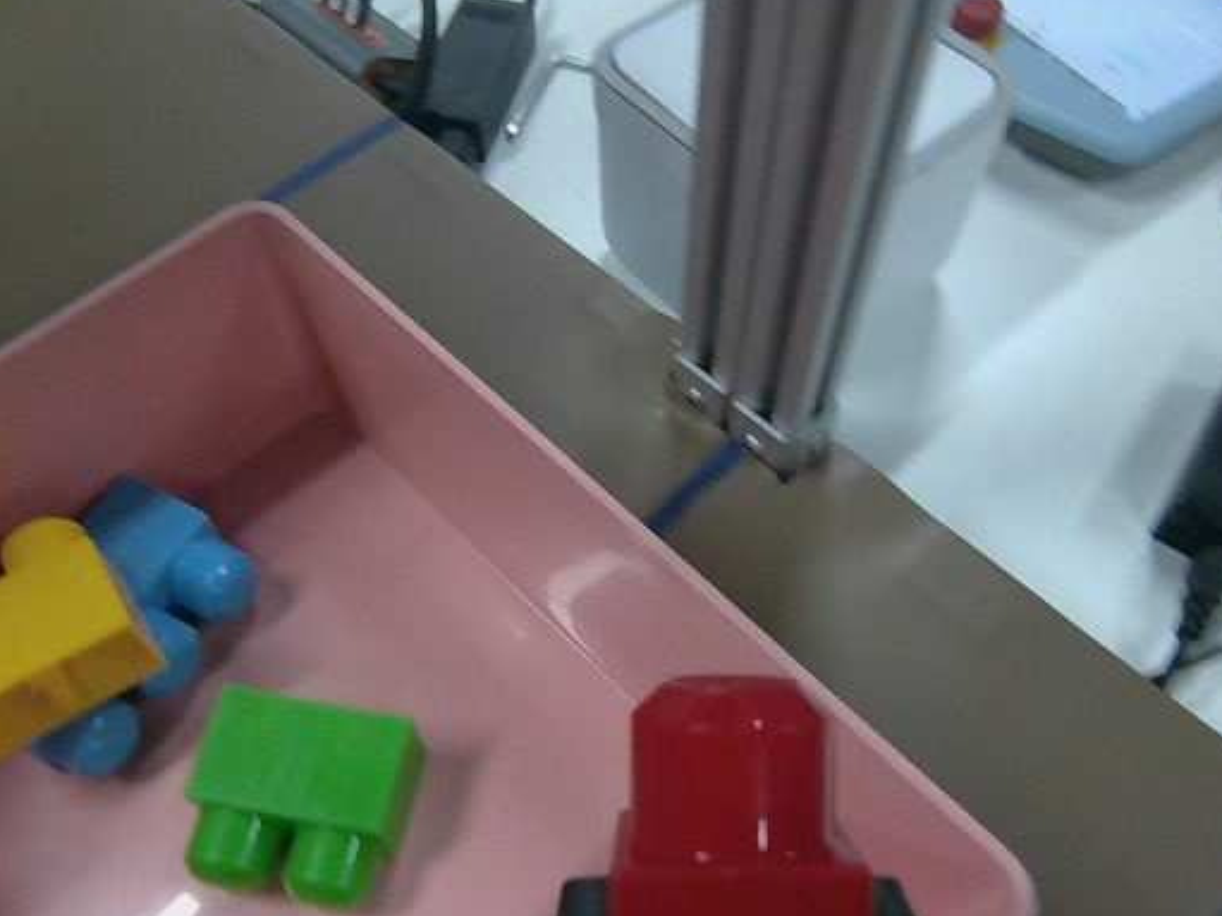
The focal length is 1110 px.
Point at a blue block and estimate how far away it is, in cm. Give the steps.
Position in the image: (168, 551)
Edge pixels: (107, 493), (230, 616)
Size in pixels = √((230 - 107)² + (616 - 493)²) = 174 px
Real size ≈ 6.2 cm
Distance from the camera = focal length · real size / size in pixels = 1110 · 6.2 / 174 = 39.6 cm
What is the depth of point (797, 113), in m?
0.314
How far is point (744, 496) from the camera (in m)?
0.439
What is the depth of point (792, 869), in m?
0.130
